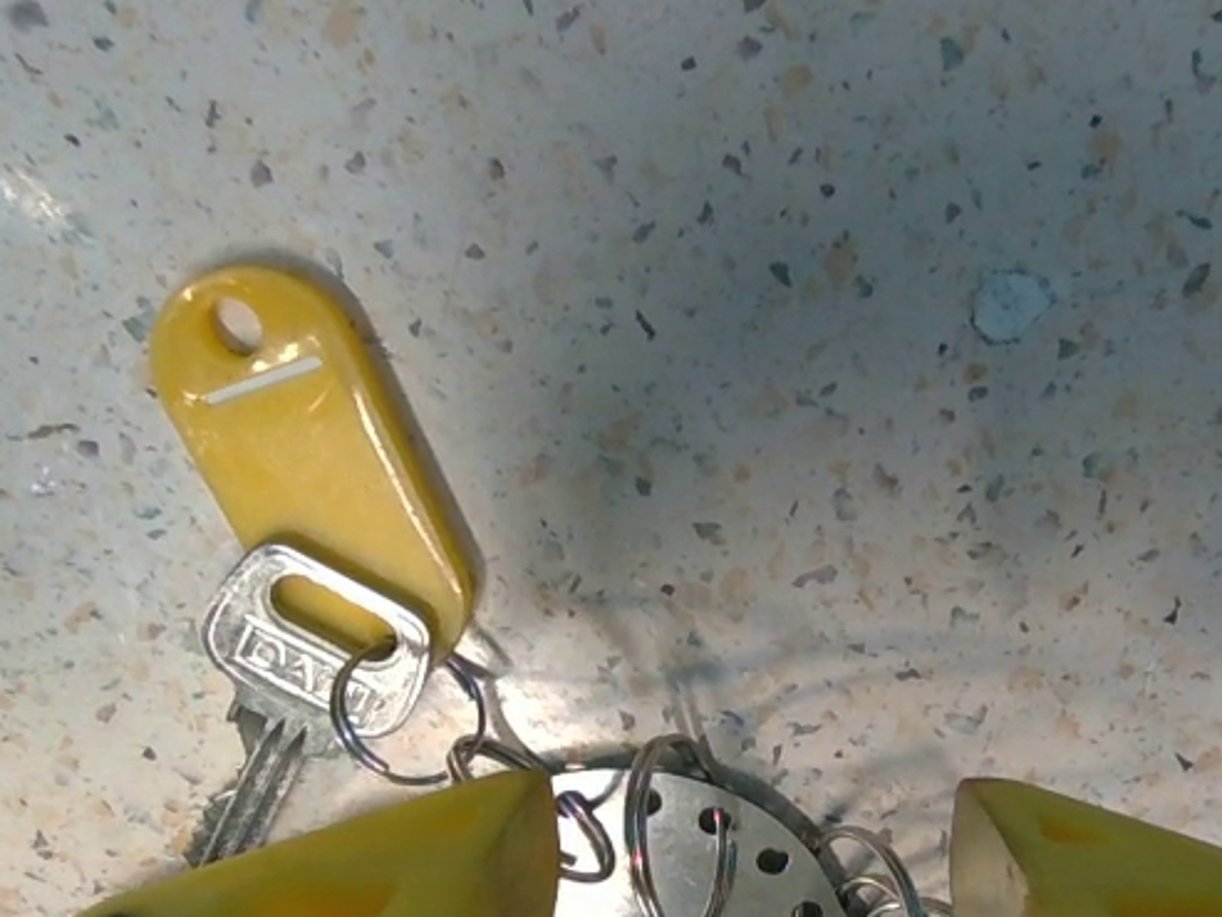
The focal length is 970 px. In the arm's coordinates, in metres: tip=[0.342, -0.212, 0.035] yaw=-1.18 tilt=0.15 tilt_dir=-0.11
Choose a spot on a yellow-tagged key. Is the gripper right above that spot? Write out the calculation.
Yellow-tagged key: pixel (281, 405)
Where the gripper would land: (740, 689)
Gap right in the image ≈ -0.048 m
Gap up in the image ≈ 0.036 m
Image right, in the arm's axes = (cos(yaw), sin(yaw)) = (cos(-1.18), sin(-1.18)) = (0.381, -0.925)
Image up, in the arm's axes = (-sin(yaw), cos(yaw)) = (0.925, 0.381)
Move = gap right × image right + gap up × image up = -0.048 × (0.381, -0.925) + 0.036 × (0.925, 0.381) = (0.015, 0.058) m
Goal = tip + move = (0.342, -0.212) + (0.015, 0.058) = (0.357, -0.154) m
Distance to move = √(0.015² + 0.058²) = 0.060 m
Lined up (within 0.02 m)? 0.060 ≥ 0.02, so no
